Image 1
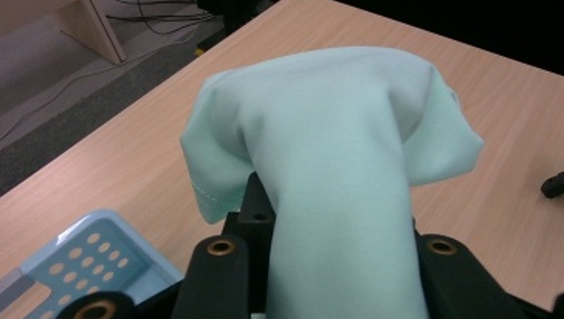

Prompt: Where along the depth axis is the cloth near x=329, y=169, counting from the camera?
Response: The photo places the cloth near x=329, y=169 at a depth of 74 mm.

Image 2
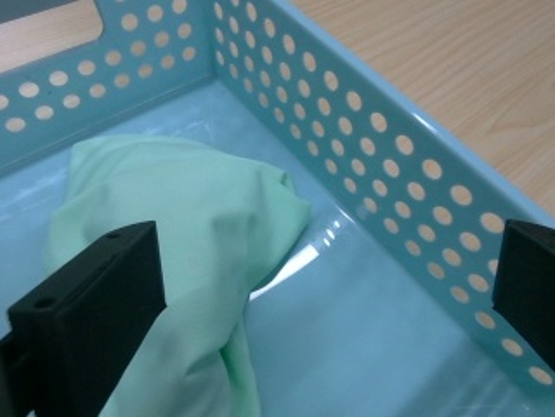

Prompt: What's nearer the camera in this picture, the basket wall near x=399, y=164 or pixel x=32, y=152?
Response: Comparing the basket wall near x=399, y=164 and pixel x=32, y=152, the smaller distance from the camera belongs to the basket wall near x=399, y=164.

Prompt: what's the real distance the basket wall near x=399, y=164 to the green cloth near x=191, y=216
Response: The segment joining the basket wall near x=399, y=164 and the green cloth near x=191, y=216 has a length of 89 mm.

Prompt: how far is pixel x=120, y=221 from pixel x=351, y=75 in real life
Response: As the crow flies, pixel x=351, y=75 to pixel x=120, y=221 is 111 mm.

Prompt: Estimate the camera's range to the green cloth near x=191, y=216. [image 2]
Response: The estimated depth of the green cloth near x=191, y=216 from the camera is 142 mm.

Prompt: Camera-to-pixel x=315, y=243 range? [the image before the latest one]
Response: Pixel x=315, y=243 sits 70 mm from the camera.

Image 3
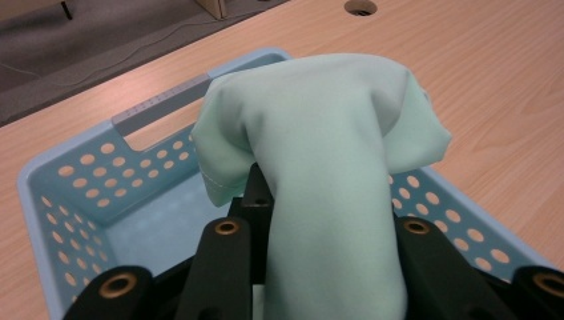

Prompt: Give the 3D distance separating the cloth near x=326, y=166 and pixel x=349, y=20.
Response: From the cloth near x=326, y=166 to pixel x=349, y=20 it is 403 mm.

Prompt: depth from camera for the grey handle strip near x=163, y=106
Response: Looking through the camera, the grey handle strip near x=163, y=106 is about 217 mm away.

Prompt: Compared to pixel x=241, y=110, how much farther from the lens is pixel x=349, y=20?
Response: The camera's distance to pixel x=349, y=20 is greater than its distance to pixel x=241, y=110 by 315 mm.

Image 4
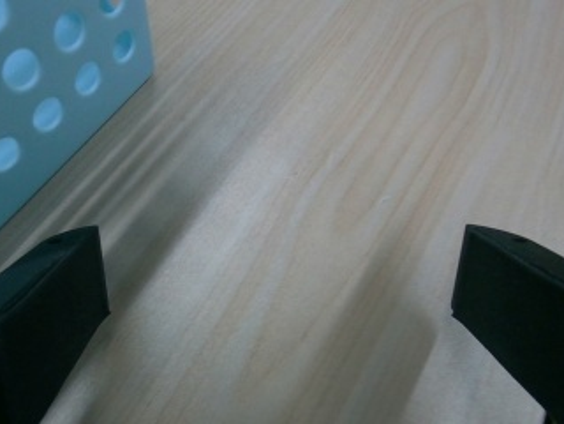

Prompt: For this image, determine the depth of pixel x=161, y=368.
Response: The depth at pixel x=161, y=368 is 92 mm.

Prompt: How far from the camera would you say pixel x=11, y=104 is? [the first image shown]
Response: Along the camera's viewing axis, pixel x=11, y=104 is 1508 mm out.

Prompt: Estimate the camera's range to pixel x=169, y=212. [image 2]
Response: Looking through the camera, pixel x=169, y=212 is about 146 mm away.

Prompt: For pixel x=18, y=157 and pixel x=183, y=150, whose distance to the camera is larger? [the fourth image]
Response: Ranking pixel x=18, y=157 and pixel x=183, y=150 by depth, the farther comes out as pixel x=183, y=150.

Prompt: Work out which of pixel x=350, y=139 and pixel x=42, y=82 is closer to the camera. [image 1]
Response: Checking pixel x=350, y=139 against pixel x=42, y=82, the one with less depth is pixel x=350, y=139.

